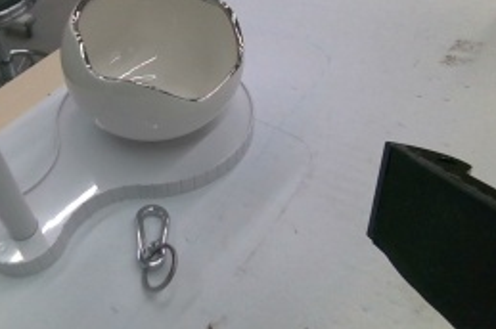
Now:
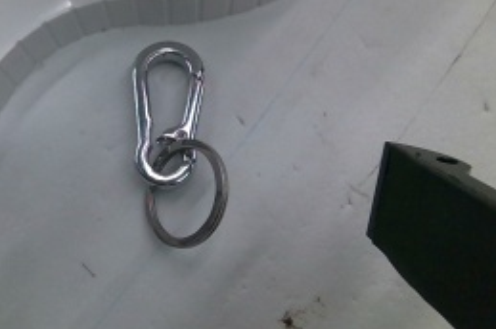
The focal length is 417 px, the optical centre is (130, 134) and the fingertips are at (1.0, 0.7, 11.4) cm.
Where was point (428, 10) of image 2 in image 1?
[270, 191]
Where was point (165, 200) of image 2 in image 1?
[151, 275]
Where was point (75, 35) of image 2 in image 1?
[108, 202]
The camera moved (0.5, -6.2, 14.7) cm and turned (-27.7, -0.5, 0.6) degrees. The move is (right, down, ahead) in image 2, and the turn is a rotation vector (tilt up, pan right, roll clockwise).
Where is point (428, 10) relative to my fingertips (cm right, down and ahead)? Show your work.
Same point in image 1: (270, 191)
Lens distortion: small
With the camera's turn undone = (270, 191) rotated by (27.7, 0.5, -0.6) degrees = (281, -19)
Parallax in x = 281 - 428 = -147 px
Pixels from centre = 281 - 130 = 151 px
Depth = (focal length * move right - pixels from centre * move ahead) / parallax = (417 * 0.5 - 151 * 14.7) / (-147) = (208.5 - 2219.7) / (-147) = -2011.2 / (-147) = 13.7 cm
Right of the camera = (x - centre x) * depth / focal length = (428 - 130) * 13.7 / 417 = 9.8 cm
Down from the camera = (y - centre y) * depth / focal length = (10 - 134) * 13.7 / 417 = -4.1 cm
From the fingertips = (right, down, depth) - fingertips = (9.8, -4.1, 13.7) - (1.0, 0.7, 11.4) = (8.8, -4.8, 2.3) cm
Would closing now pinch that exact spot? no
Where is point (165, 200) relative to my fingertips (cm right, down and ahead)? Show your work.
Same point in image 1: (151, 275)
Lens distortion: small
With the camera's turn undone = (151, 275) rotated by (27.7, 0.5, -0.6) degrees = (154, 68)
Parallax in y = 68 - 200 = -132 px
Pixels from centre = 68 - 134 = -66 px
Depth = (focal length * move down - pixels from centre * move ahead) / parallax = (417 * (-6.2) - (-66) * 14.7) / (-132) = (-2585.4 - (-970.2)) / (-132) = -1615.2 / (-132) = 12.2 cm
Right of the camera = (x - centre x) * depth / focal length = (165 - 130) * 12.2 / 417 = 1.0 cm
Down from the camera = (y - centre y) * depth / focal length = (200 - 134) * 12.2 / 417 = 1.9 cm
From the fingertips = (right, down, depth) - fingertips = (1.0, 1.9, 12.2) - (1.0, 0.7, 11.4) = (0.0, 1.2, 0.8) cm
Would closing now pinch that exact spot? maybe
